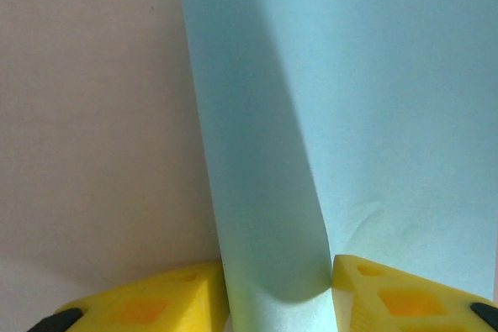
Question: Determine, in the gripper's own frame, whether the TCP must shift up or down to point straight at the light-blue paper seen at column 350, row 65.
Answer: up

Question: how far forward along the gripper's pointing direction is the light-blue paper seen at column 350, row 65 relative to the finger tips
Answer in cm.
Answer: 1.4 centimeters

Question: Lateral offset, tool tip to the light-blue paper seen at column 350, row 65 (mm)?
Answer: right 18 millimeters

